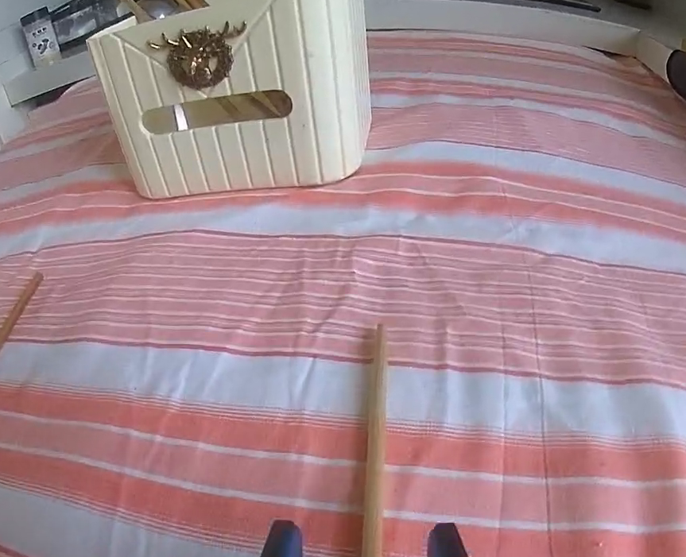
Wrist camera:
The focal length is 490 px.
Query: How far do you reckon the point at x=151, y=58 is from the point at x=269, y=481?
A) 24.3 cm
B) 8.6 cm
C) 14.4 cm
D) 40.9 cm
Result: A)
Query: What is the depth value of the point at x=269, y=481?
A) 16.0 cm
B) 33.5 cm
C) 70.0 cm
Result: A)
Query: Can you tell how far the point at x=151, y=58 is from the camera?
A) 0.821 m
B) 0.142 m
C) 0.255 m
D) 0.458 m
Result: C)
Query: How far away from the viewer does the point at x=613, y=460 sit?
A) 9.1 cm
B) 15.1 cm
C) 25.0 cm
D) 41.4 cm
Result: B)
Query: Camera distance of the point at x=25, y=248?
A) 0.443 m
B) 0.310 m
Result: B)
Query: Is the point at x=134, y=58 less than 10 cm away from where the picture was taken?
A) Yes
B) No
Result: B)
